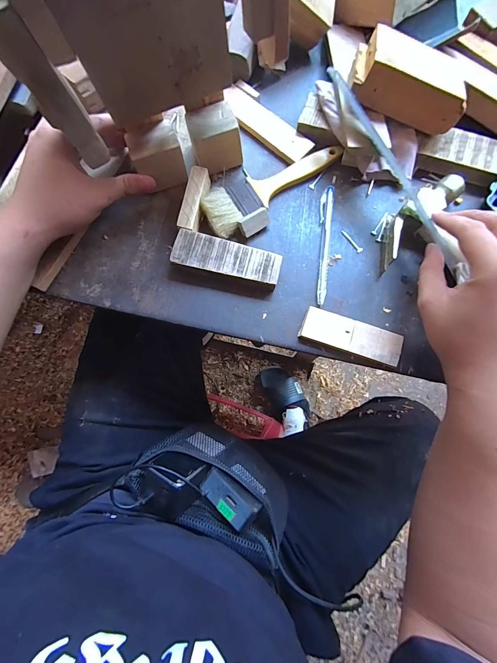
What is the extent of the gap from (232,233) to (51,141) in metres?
0.175

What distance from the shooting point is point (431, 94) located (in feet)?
0.959

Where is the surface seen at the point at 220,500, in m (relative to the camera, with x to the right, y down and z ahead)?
(-0.032, 0.198, 0.351)

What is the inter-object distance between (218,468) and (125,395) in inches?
6.44

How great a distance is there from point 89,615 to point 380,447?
0.425 metres

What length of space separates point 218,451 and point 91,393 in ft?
0.640

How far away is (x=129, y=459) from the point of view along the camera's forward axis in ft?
1.314

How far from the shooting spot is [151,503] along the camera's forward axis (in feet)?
1.127

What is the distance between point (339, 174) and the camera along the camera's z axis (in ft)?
1.114

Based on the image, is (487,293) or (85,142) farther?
(85,142)

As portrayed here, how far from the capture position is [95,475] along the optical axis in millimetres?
392

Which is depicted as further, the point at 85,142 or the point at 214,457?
the point at 214,457

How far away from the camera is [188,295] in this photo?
31.4 centimetres

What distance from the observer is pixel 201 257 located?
303 mm

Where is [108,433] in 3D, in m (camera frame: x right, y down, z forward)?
(-0.189, 0.138, 0.404)

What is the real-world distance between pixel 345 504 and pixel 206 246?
40.3cm

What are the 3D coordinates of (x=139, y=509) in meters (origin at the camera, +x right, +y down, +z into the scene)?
(-0.125, 0.203, 0.341)

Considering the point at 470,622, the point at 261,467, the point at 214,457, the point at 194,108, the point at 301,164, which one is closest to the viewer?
the point at 470,622

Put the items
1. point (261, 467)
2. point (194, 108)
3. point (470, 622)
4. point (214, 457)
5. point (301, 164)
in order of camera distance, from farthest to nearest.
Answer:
1. point (261, 467)
2. point (214, 457)
3. point (301, 164)
4. point (194, 108)
5. point (470, 622)

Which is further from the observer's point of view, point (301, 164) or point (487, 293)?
point (301, 164)

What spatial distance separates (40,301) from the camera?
937mm

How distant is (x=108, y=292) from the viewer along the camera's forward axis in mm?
319

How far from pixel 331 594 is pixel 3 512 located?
917mm
